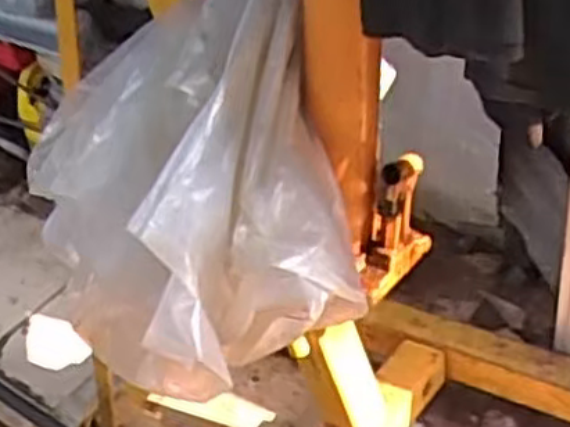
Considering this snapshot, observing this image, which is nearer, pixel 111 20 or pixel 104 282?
pixel 104 282

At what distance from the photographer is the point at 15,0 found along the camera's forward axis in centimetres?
194.0

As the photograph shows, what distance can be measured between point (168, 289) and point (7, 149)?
1427 mm

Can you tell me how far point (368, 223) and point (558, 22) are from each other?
17.49 inches

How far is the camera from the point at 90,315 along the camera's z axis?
1.12 m

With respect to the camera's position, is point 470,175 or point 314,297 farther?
point 470,175

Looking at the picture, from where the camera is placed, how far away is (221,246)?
100.4 centimetres

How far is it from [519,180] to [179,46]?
3.462 feet

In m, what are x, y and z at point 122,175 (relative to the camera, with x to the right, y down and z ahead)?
(-0.176, -0.041, 1.004)

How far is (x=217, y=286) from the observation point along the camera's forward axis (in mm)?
1090

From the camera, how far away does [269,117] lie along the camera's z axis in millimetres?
1011

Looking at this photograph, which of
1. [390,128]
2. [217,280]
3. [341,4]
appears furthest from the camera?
[390,128]

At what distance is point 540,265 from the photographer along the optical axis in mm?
1971

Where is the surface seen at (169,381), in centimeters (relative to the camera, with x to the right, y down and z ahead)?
(-14.0, 20.5, 114.1)

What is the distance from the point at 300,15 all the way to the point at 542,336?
1.07m

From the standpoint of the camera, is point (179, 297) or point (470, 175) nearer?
point (179, 297)

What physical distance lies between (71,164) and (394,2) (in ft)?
1.22

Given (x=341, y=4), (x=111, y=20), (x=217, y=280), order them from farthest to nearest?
(x=111, y=20) > (x=217, y=280) > (x=341, y=4)

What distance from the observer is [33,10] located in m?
1.93

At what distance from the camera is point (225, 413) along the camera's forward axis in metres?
1.77

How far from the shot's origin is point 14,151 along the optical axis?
231.9 centimetres

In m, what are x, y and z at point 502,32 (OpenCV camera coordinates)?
(0.183, -0.153, 0.807)

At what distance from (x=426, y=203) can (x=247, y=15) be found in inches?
42.63
